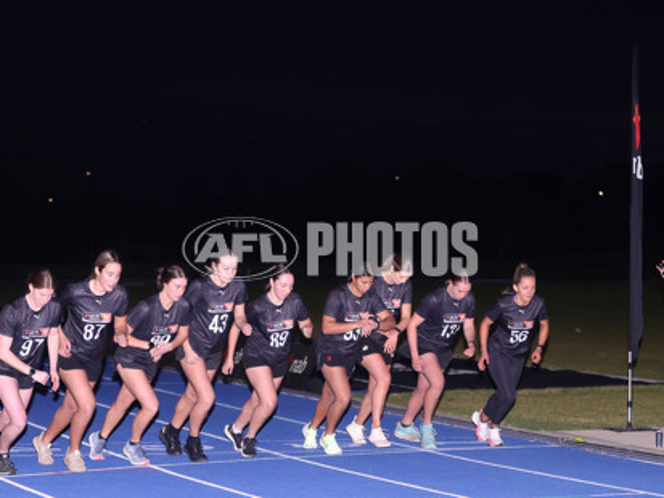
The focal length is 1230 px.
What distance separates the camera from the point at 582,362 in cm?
2073

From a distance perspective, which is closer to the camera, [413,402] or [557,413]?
[413,402]

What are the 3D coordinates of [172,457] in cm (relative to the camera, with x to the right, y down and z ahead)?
(-139, 182, 1074)

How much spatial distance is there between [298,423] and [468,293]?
8.66 feet

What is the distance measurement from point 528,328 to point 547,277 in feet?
206

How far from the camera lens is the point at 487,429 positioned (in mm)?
11616

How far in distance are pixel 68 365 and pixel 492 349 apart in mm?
3983

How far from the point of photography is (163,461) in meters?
10.5

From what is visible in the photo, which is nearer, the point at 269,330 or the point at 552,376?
the point at 269,330

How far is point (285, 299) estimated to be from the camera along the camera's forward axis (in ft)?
35.1

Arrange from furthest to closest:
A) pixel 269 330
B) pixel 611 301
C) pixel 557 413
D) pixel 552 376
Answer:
1. pixel 611 301
2. pixel 552 376
3. pixel 557 413
4. pixel 269 330

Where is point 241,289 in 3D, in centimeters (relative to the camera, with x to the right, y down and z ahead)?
(-78, 36, 1064)

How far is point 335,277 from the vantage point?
68.4 metres

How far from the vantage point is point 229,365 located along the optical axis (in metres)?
10.8

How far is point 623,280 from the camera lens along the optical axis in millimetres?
68364

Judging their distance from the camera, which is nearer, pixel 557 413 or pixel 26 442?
pixel 26 442

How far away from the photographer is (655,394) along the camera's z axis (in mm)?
16044

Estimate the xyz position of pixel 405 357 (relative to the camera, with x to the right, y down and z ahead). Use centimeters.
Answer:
(75, 110, 1238)

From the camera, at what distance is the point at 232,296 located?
1066cm

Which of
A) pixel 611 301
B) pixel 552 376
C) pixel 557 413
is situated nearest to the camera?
pixel 557 413

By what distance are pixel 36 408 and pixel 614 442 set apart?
6.42 m

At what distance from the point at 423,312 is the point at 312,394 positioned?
4.34 meters

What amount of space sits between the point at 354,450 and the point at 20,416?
126 inches
